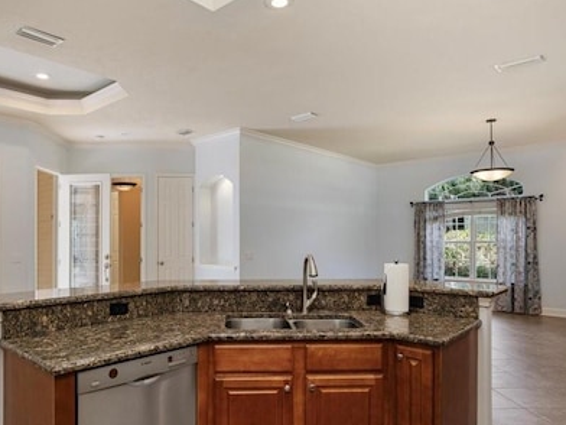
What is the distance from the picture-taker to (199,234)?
6414 millimetres

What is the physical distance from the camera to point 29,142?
17.5 ft

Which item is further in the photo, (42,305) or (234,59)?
(234,59)

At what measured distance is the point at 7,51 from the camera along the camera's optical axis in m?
3.73

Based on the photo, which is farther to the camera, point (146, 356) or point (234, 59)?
point (234, 59)

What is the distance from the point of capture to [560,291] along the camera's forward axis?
7374mm

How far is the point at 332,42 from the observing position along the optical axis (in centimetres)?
335

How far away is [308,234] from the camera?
7.03 m

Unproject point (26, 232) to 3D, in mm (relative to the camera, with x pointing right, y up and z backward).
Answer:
(-3417, -261, -5231)

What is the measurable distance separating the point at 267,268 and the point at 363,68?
3289 millimetres

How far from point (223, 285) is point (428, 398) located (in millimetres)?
1382

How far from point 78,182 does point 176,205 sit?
157 cm

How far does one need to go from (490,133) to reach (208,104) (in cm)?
434

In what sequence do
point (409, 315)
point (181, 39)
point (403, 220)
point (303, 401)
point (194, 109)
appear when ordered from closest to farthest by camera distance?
1. point (303, 401)
2. point (409, 315)
3. point (181, 39)
4. point (194, 109)
5. point (403, 220)

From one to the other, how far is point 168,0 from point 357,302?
91.3 inches

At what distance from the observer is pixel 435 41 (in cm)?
339

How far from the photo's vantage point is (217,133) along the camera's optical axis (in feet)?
19.9

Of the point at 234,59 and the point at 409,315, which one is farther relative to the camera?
the point at 234,59

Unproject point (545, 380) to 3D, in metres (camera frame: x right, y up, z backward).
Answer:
(2.46, -1.61, -4.08)

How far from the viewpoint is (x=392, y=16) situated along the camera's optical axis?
300 cm

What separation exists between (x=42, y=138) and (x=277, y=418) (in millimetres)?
5340

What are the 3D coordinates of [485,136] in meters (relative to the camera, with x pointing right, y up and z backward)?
(3.10, 1.15, -6.81)

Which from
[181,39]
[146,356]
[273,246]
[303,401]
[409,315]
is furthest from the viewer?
[273,246]
